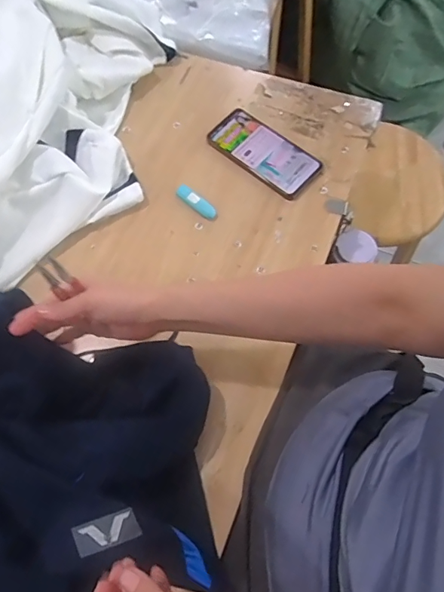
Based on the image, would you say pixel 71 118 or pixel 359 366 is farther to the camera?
pixel 71 118

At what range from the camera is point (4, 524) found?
42.6 centimetres

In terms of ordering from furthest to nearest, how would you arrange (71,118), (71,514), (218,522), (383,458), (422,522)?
(71,118) > (218,522) > (71,514) > (383,458) > (422,522)

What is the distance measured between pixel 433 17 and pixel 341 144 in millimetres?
972

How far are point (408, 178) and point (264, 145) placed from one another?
37.1cm

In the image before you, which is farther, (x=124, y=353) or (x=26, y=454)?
(x=124, y=353)

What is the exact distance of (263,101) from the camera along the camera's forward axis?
0.688 meters

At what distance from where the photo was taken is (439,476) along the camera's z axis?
0.246 metres

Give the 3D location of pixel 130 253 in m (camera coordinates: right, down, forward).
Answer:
(-0.126, -0.059, 0.585)

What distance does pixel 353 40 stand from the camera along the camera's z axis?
135.0 cm

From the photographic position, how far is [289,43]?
1.265m

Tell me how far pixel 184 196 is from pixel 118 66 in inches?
9.27

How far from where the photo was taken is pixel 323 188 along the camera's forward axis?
627 mm

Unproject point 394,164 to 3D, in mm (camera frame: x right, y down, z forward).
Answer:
(326, -255, 874)

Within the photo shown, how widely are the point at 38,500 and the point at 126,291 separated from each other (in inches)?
9.88

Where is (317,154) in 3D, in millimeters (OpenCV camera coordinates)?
(134, -205, 647)

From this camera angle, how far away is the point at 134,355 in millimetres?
494

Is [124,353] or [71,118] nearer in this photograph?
[124,353]

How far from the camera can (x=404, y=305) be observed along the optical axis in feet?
1.174

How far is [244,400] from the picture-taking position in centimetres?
52.4

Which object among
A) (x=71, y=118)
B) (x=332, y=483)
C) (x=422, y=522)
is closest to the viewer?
(x=422, y=522)

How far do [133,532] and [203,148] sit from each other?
1.648 ft
